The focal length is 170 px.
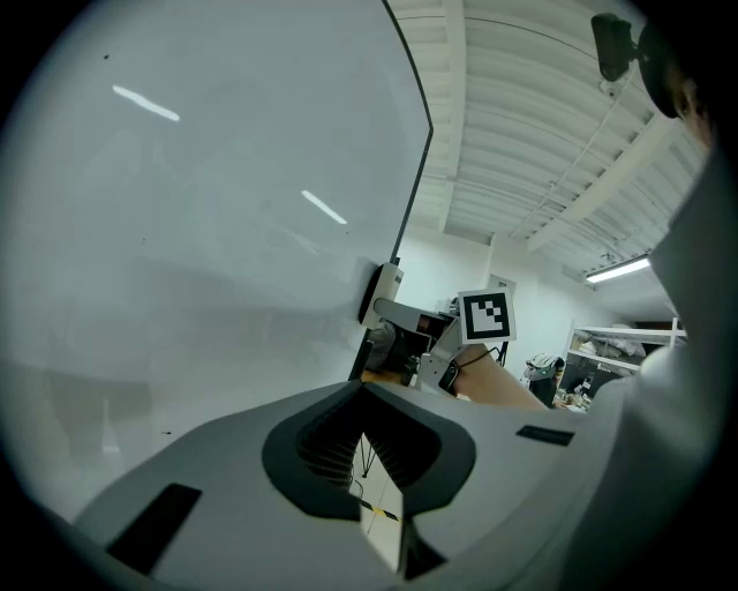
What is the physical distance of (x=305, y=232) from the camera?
0.531ft

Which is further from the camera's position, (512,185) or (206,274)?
(512,185)

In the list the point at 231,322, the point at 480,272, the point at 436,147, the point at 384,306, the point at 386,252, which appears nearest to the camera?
the point at 231,322

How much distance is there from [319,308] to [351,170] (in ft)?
0.57

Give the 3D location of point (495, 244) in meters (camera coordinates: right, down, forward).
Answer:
(2.347, -0.815, 2.682)

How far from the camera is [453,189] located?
7.005 ft

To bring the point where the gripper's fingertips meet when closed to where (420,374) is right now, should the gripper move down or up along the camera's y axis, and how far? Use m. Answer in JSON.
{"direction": "down", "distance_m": 0.076}

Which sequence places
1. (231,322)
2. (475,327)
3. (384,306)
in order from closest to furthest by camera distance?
(231,322), (475,327), (384,306)

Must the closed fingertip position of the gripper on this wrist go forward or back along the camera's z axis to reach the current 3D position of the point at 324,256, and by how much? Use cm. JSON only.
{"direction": "forward", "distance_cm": 8.5}

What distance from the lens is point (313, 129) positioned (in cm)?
12.6

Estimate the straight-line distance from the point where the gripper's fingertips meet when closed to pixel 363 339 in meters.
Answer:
0.26

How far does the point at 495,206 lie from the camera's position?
2045 millimetres

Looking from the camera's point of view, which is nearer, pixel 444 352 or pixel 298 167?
pixel 298 167

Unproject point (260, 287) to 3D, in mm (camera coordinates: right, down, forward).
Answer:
(-90, -1, 137)

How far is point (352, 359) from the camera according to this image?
0.34 metres

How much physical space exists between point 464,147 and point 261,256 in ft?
7.32

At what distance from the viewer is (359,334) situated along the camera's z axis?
1.106 ft

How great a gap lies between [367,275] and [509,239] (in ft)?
11.81

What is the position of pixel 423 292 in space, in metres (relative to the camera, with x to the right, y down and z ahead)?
(1.038, 0.061, 3.016)

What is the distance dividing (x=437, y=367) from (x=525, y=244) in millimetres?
3735

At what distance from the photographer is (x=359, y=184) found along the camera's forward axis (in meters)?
0.21

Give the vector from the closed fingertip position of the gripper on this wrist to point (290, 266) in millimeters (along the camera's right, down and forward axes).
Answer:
(-80, -75, 48)

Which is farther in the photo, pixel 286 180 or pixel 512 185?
pixel 512 185

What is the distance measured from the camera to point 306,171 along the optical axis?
0.14 m

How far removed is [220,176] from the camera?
3.28 inches

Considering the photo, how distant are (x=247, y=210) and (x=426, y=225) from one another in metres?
3.56

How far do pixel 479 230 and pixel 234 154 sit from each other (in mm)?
3707
